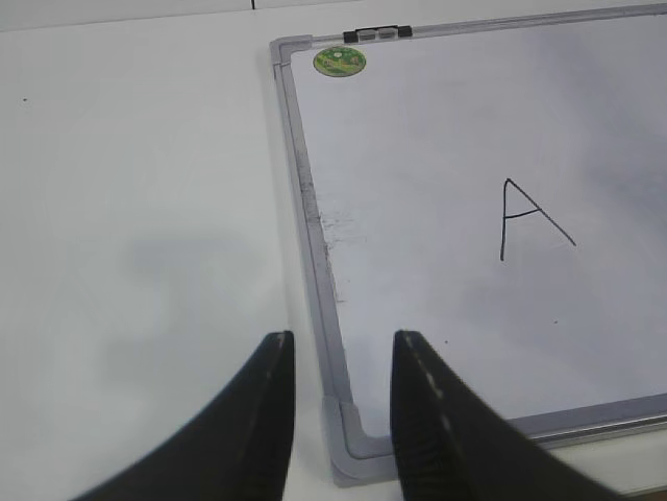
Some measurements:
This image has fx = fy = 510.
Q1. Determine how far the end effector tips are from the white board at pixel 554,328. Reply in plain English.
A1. The white board at pixel 554,328 is 26.7 centimetres away.

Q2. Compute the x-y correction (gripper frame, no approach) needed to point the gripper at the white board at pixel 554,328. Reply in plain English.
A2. Move 14.3 centimetres right and 10.6 centimetres down.

